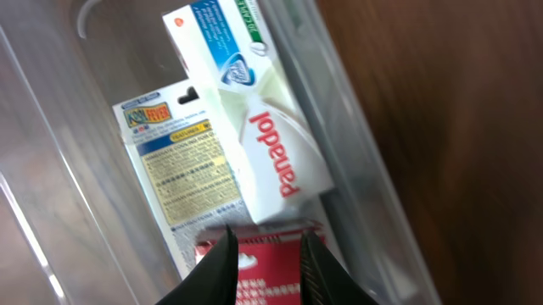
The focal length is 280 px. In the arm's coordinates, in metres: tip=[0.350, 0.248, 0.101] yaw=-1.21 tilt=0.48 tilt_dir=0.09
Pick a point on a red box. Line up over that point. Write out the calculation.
Red box: at (264, 271)
Where the gripper would land: (255, 221)
Offset right in the image ≈ 0.004 m
Offset up in the image ≈ -0.025 m
Image right, in the arm's axes = (cos(yaw), sin(yaw)) = (cos(-1.21), sin(-1.21)) = (0.353, -0.936)
Image up, in the arm's axes = (-sin(yaw), cos(yaw)) = (0.936, 0.353)
Move = offset right * image right + offset up * image up = 0.004 * (0.353, -0.936) + (-0.025) * (0.936, 0.353) = (-0.022, -0.013) m
Goal = tip + move = (0.350, 0.248) + (-0.022, -0.013) = (0.328, 0.235) m
Distance to move = sqrt((-0.022)^2 + (-0.013)^2) = 0.026 m
Lined up before moving (within 0.02 m)? 0.026 >= 0.02, so no
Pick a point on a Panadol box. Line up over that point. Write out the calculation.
Panadol box: at (264, 144)
Where the gripper would land: (255, 221)
Offset right in the image ≈ 0.004 m
Offset up in the image ≈ 0.040 m
Image right, in the arm's axes = (cos(yaw), sin(yaw)) = (cos(-1.21), sin(-1.21)) = (0.353, -0.936)
Image up, in the arm's axes = (-sin(yaw), cos(yaw)) = (0.936, 0.353)
Move = offset right * image right + offset up * image up = 0.004 * (0.353, -0.936) + 0.040 * (0.936, 0.353) = (0.039, 0.010) m
Goal = tip + move = (0.350, 0.248) + (0.039, 0.010) = (0.389, 0.258) m
Distance to move = sqrt(0.039^2 + 0.010^2) = 0.040 m
Lined up before moving (within 0.02 m)? 0.040 >= 0.02, so no
